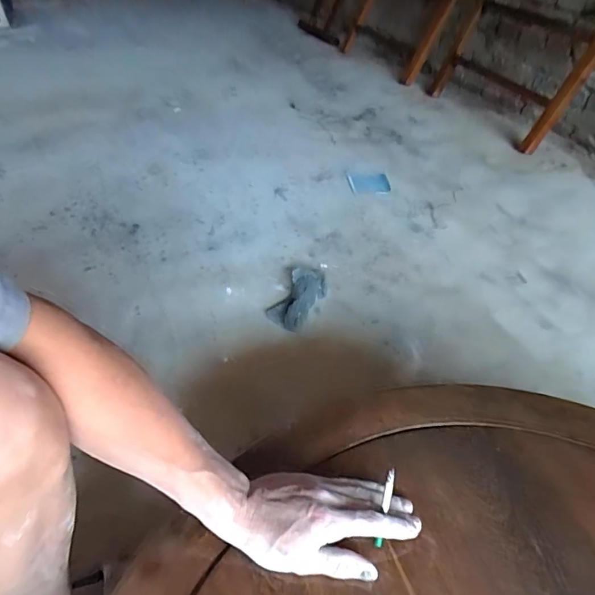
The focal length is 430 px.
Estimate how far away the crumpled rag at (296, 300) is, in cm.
97.4
